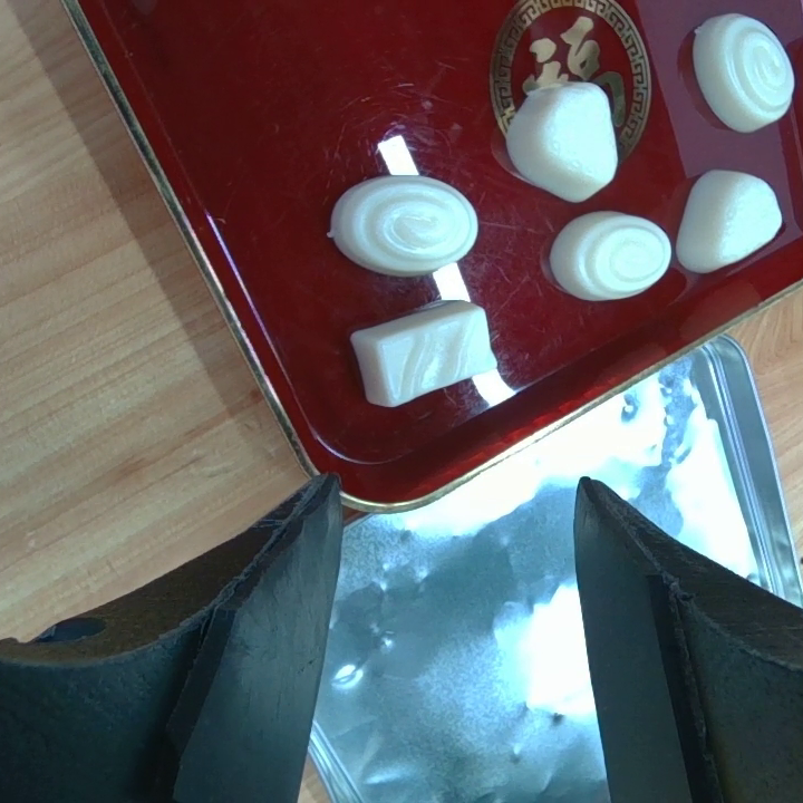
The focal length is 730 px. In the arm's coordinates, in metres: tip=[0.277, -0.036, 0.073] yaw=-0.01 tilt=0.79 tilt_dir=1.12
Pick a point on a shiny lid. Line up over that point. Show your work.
Shiny lid: at (525, 636)
Spot straight below the gripper: (372, 437)
Error right in the picture ≈ 0.055 m
Error up in the picture ≈ -0.074 m
Picture right, in the arm's axes = (cos(yaw), sin(yaw)) = (cos(-0.01), sin(-0.01)) = (1.000, -0.010)
Picture up, in the arm's axes = (-sin(yaw), cos(yaw)) = (0.010, 1.000)
Move = error right × picture right + error up × picture up = 0.055 × (1.000, -0.010) + (-0.074) × (0.010, 1.000) = (0.054, -0.075) m
New position = tip + move = (0.277, -0.036) + (0.054, -0.075) = (0.331, -0.111) m
Distance to move = √(0.054² + (-0.075)²) = 0.092 m
Lined up before the move (within 0.02 m)? 0.092 ≥ 0.02, so no
